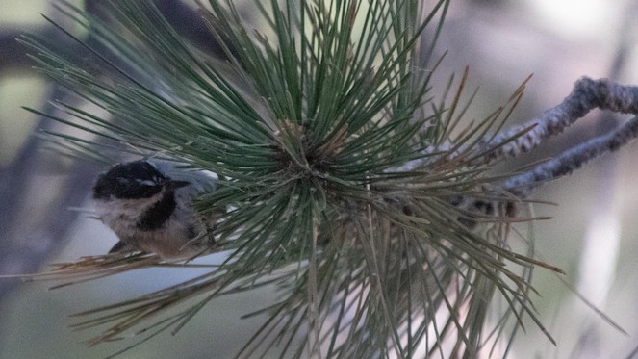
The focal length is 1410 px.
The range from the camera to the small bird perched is 0.40 metres.
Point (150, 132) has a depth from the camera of 0.37 metres.
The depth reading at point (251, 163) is 0.37 metres.
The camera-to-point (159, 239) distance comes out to 0.40 metres.
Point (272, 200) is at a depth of 0.37 metres.
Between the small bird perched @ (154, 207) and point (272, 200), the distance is 0.04 metres.
